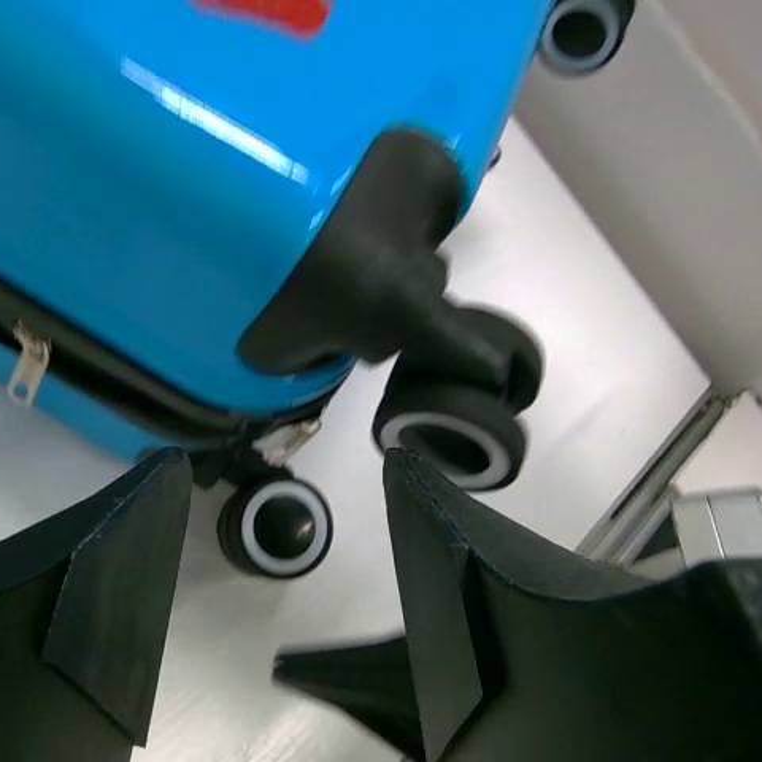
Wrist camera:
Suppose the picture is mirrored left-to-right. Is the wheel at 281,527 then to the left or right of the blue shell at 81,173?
left
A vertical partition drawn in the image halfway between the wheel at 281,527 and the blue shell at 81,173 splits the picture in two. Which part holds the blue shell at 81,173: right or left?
left
